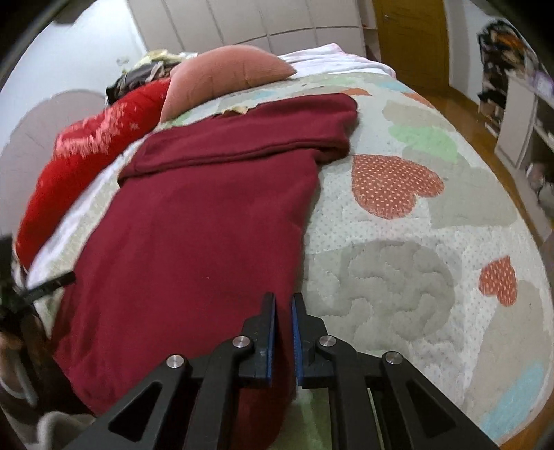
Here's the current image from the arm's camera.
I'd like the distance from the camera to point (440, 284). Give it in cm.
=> It's about 11.1 centimetres away.
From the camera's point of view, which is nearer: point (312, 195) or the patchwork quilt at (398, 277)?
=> The nearer one is the patchwork quilt at (398, 277).
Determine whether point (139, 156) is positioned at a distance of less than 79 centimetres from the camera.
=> Yes.
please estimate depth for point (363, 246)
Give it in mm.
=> The depth is 144 millimetres.
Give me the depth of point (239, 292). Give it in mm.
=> Approximately 138 millimetres.
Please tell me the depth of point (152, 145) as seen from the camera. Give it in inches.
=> 12.9 inches from the camera.
